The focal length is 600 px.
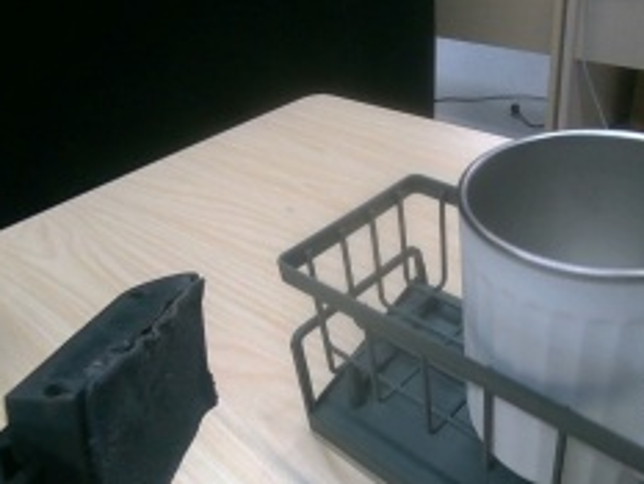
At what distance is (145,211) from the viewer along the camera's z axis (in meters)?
0.524

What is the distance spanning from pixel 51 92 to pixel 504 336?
2.999ft

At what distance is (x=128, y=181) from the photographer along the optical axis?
576mm

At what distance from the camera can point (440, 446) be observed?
257 millimetres

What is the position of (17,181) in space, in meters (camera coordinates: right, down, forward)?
(-0.449, -0.089, 0.940)

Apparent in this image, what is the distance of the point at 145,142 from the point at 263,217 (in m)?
0.646

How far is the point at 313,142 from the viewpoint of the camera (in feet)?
1.955

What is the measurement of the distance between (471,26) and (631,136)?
5.812 feet

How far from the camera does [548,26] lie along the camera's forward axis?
1.641 metres

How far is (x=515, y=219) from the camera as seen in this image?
8.37 inches

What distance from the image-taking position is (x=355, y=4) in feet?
4.244

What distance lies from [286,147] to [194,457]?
35.8 cm

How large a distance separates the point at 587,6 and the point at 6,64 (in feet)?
4.498

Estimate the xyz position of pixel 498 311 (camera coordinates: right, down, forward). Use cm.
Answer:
(5.2, 2.0, 17.0)

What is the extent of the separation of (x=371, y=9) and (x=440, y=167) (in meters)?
0.922

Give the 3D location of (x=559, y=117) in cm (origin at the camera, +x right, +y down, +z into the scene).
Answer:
(70.0, -36.5, 171.8)

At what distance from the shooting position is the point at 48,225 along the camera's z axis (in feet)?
1.723

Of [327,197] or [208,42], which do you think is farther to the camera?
[208,42]

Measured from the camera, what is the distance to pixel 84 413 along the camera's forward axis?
6.4 centimetres

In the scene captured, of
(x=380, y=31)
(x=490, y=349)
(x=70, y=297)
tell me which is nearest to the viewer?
(x=490, y=349)

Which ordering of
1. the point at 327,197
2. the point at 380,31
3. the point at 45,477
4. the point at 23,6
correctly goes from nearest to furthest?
the point at 45,477
the point at 327,197
the point at 23,6
the point at 380,31

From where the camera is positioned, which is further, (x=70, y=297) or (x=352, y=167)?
(x=352, y=167)

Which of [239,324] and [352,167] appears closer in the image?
[239,324]
